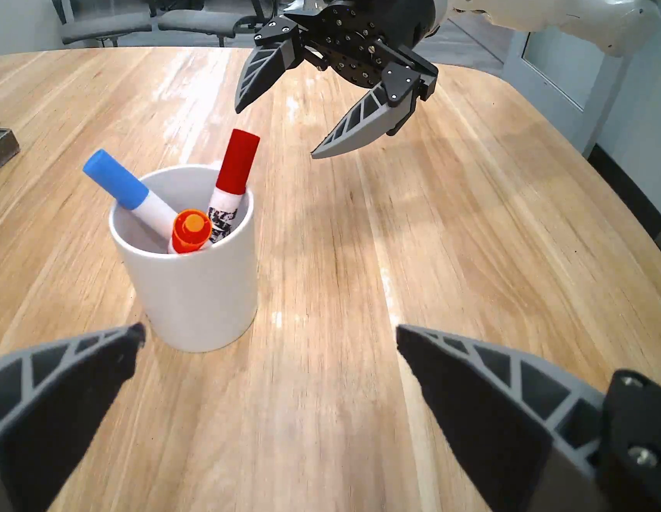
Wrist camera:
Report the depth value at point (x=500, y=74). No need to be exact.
262 cm or so.
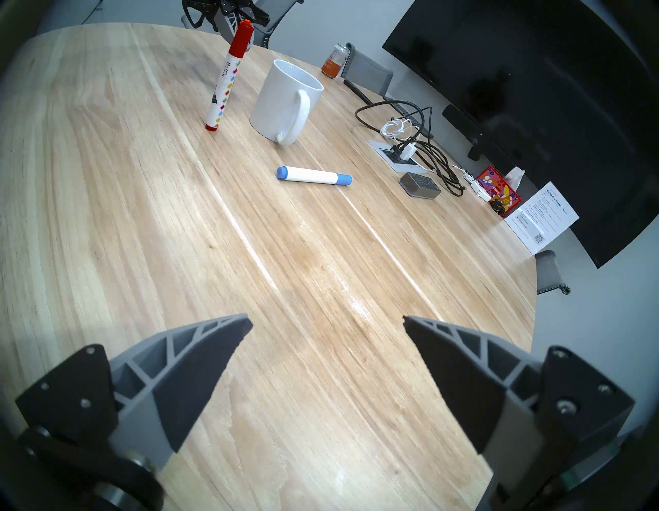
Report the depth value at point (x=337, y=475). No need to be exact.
15 cm or so.
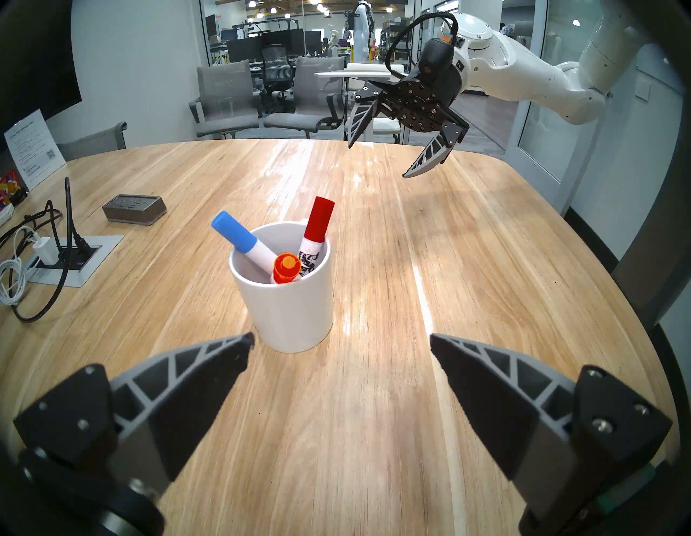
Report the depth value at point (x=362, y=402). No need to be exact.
22 cm or so.
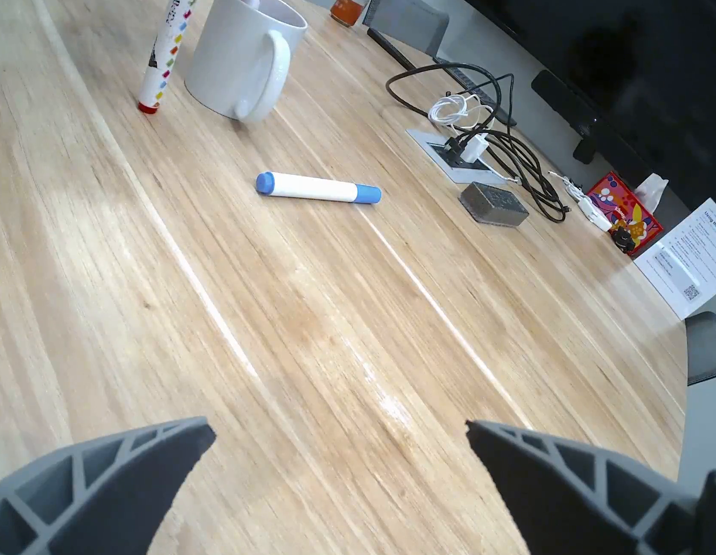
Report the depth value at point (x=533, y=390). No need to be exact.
37 cm or so.
